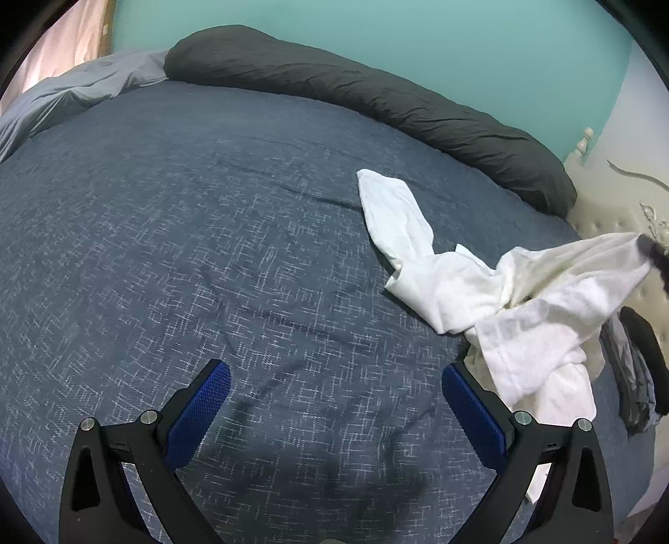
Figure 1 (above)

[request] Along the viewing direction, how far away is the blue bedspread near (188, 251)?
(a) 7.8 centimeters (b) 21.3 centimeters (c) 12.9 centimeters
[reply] b
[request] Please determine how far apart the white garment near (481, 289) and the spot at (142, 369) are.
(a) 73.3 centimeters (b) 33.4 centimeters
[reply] b
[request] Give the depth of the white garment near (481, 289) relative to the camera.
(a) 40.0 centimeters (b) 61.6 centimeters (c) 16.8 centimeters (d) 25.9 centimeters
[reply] d
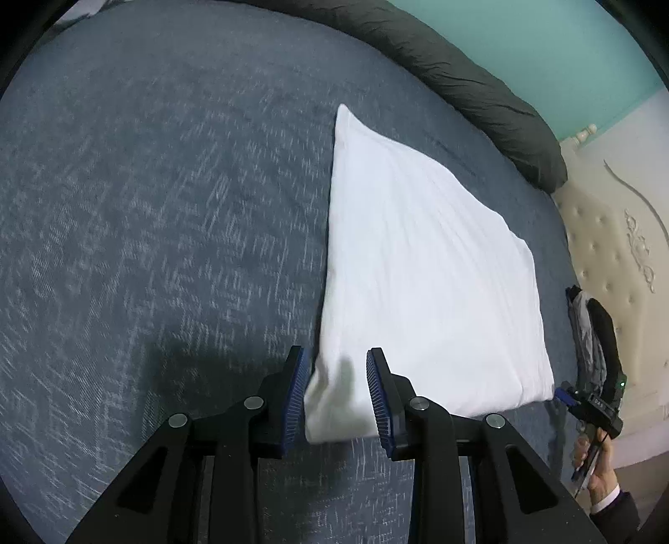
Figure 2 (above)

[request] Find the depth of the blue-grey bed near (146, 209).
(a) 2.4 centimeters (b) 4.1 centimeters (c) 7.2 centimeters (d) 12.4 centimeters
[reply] d
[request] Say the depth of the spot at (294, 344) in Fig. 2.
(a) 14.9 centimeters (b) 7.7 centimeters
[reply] a
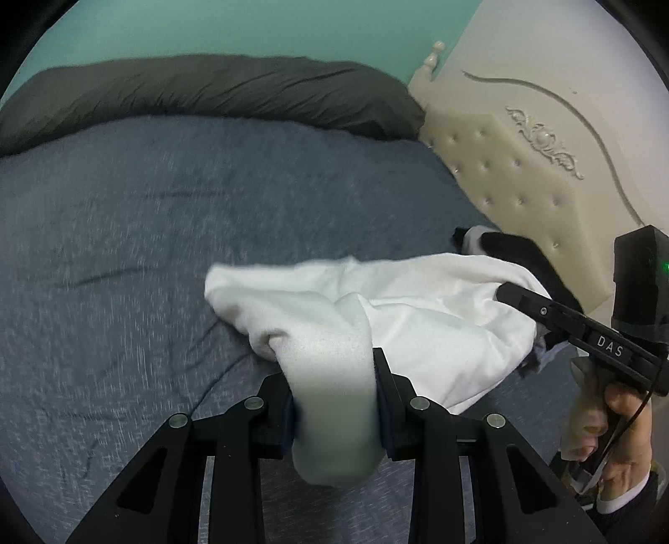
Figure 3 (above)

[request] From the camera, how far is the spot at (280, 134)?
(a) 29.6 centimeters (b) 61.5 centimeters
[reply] b
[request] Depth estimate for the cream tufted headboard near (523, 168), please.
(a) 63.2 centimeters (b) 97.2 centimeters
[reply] a
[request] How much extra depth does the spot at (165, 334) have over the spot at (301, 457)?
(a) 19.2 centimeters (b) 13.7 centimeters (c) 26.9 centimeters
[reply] a
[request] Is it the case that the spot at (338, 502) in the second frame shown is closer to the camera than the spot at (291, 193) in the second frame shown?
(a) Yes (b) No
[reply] a
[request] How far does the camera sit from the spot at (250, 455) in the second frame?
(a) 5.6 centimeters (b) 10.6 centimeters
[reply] a
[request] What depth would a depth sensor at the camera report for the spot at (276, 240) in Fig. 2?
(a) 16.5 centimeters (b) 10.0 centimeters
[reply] a
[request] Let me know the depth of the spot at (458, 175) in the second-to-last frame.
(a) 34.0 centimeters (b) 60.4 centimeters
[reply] a
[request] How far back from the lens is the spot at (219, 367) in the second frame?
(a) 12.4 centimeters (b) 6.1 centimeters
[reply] a
